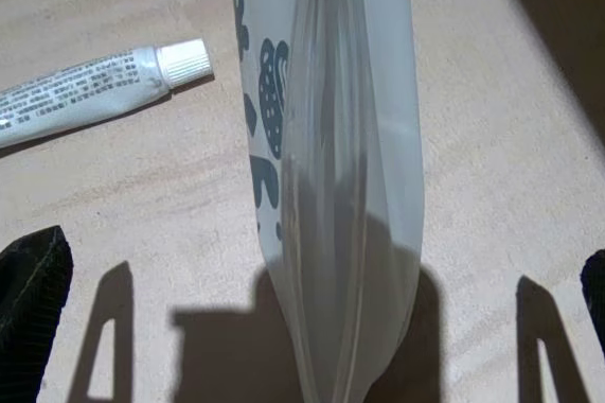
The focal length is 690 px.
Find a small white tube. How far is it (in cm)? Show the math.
Location: (116, 84)
Edges: (56, 72), (72, 129)
Size in the image = √((72 - 56)² + (129 - 72)²) = 59 px
Real size ≈ 1.4 cm
Depth = focal length × real size / size in the image = 690 × 1.4 / 59 = 16.4 cm
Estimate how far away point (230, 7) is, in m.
0.181
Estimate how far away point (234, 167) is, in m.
0.177
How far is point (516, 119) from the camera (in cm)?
17.5
